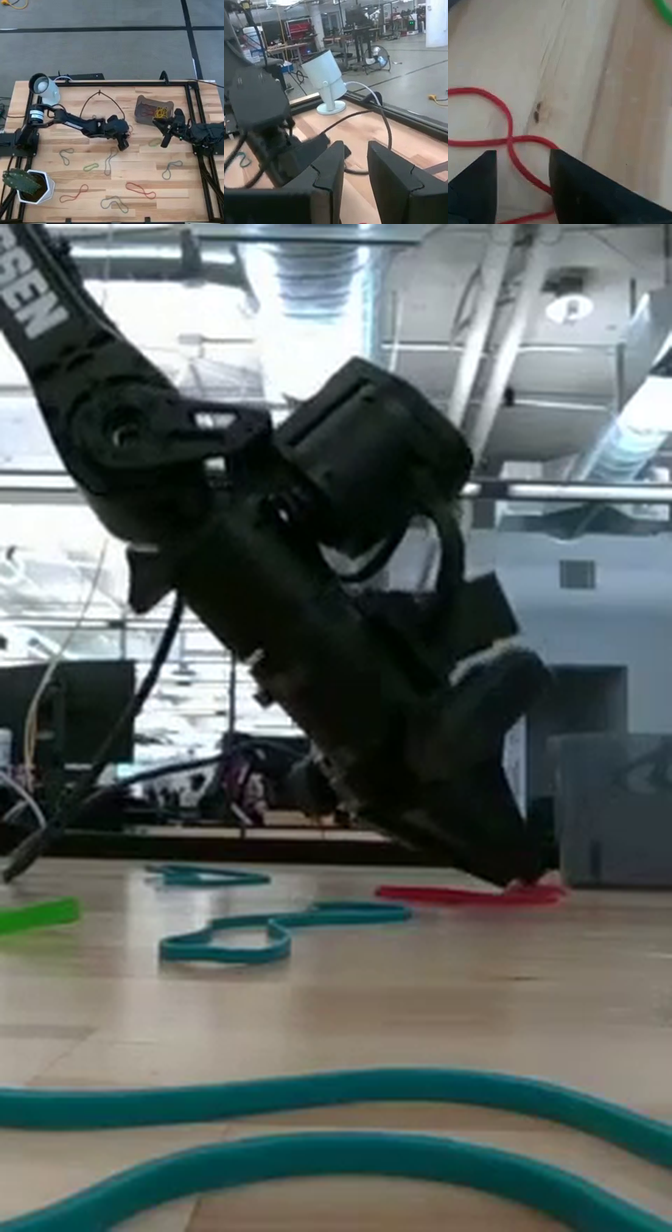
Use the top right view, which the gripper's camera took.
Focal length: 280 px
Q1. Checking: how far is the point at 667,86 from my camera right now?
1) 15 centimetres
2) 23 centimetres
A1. 1)

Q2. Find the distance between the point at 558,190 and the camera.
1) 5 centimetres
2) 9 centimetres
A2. 2)

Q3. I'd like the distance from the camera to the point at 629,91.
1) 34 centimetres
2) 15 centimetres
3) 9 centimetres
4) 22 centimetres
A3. 2)

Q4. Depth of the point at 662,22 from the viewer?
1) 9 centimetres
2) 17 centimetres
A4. 2)

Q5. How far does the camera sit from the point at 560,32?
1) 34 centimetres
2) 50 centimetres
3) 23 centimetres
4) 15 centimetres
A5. 4)

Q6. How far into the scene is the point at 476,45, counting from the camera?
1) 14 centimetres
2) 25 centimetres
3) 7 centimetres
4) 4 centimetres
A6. 1)

